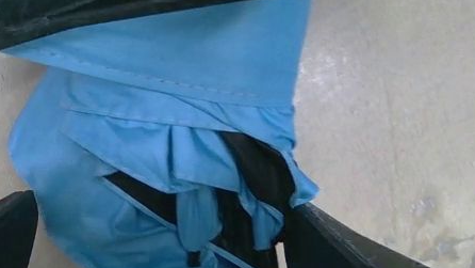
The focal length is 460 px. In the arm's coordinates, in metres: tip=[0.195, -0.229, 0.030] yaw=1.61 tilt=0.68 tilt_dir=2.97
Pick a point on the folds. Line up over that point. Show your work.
Folds: at (234, 201)
Going straight down, the gripper lands at: (157, 203)
Error right in the image: about 0.018 m
Error up in the image: about 0.008 m
Image right, in the arm's axes = (cos(yaw), sin(yaw)) = (cos(1.61), sin(1.61)) = (-0.039, 0.999)
Image up, in the arm's axes = (-sin(yaw), cos(yaw)) = (-0.999, -0.039)
Move = error right * image right + error up * image up = 0.018 * (-0.039, 0.999) + 0.008 * (-0.999, -0.039) = (-0.009, 0.018) m
Goal = tip + move = (0.195, -0.229) + (-0.009, 0.018) = (0.186, -0.211) m
Distance to move = sqrt((-0.009)^2 + 0.018^2) = 0.02012 m
Already lined up (within 0.02 m)? 0.02012 >= 0.02, so no
